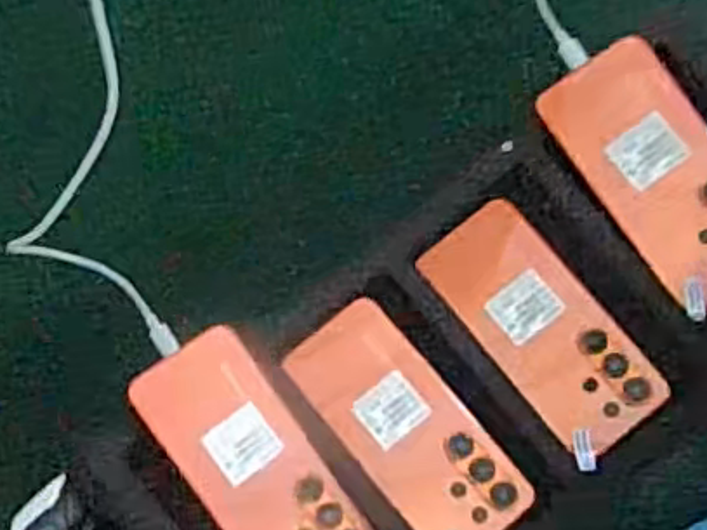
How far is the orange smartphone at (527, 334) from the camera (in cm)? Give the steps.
Opposite edges: (457, 225), (632, 434)
Real span across the view ~ 17.5 cm
Span in the image = sqrt((632 - 457)**2 + (434 - 225)**2) = 273 px
Focal length ~ 980 px
Distance from the camera = focal length * real span / span in the image = 980 * 17.5 / 273 = 62.8 cm
